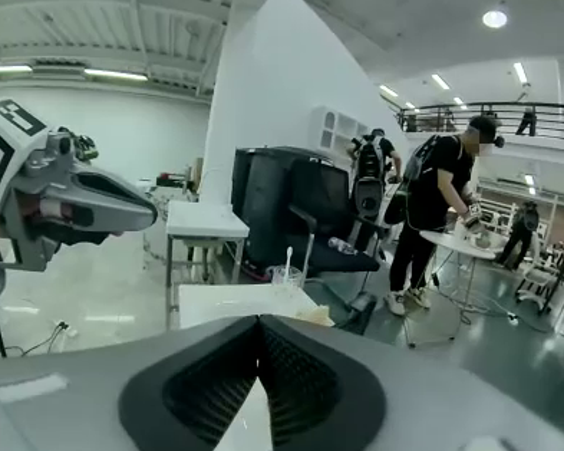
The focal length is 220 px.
Does the spot at 418,96 lie farther from the camera than the spot at 359,98? Return a boolean.
Answer:
True
Using depth, how far is the spot at 203,36 from the spot at 264,56? (Unit: metres)
Answer:
About 1.04 m
Let me check the distance from the spot at 382,292 to the spot at 187,249. (Unit: metres)
Answer:
About 2.10 m
How far into the scene is the spot at 303,16, counting from the camera? (Unit: metres)
Answer:
About 2.39 m
Between the spot at 187,249 and the spot at 382,292, which is further from where the shot was taken?
Answer:
The spot at 187,249
Depth of the spot at 203,36 from the viewer? (Unit: metres)
Answer:
About 2.31 m
Tell me the distance from the camera to the spot at 264,56. (Unit: metres)
Answer:
About 2.30 m
